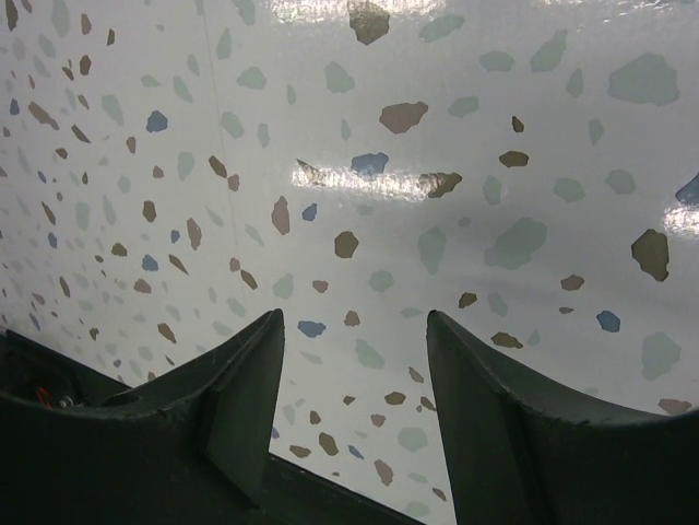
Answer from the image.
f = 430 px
Question: Estimate the distance from the camera to the spot at (463,132). No need to be exact.
Answer: 17 cm

Question: From where this photo was taken, how far away is the spot at (157,363)? No need to be exact.
Answer: 35 cm

Question: What distance is the spot at (614,152) from the camera at? No need to be exact.
Answer: 14 cm

Question: Does the gap between the lens and the spot at (179,291) exceed 40 cm?
Answer: no

Question: Estimate, in the real 3D scene, the distance from the spot at (463,132) to the spot at (641,55). No need to be exact.
Answer: 6 cm

Question: Compute the depth difference, the spot at (542,143) minus the spot at (641,55). No need to be exact.
Answer: 2 cm

Question: Camera distance of the spot at (575,363)? No need to be exact.
Answer: 18 cm

Question: I'm wondering how far the spot at (179,291) is from the spot at (575,363). No need to be exact.
Answer: 24 cm

